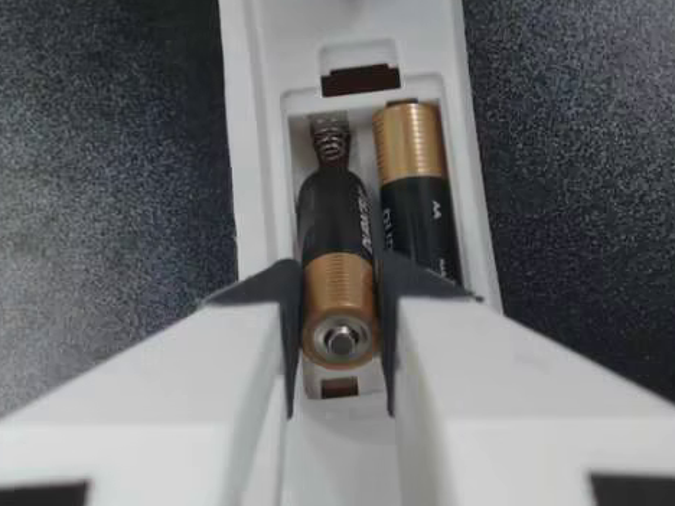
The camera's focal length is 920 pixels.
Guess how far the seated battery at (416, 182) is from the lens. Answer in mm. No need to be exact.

177

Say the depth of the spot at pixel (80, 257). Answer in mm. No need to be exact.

200

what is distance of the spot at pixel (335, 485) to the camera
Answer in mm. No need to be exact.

168

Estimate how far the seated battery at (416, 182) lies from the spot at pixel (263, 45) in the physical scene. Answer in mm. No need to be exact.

41

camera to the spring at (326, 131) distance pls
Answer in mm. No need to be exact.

185

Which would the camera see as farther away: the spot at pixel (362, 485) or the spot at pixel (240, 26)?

spot at pixel (240, 26)

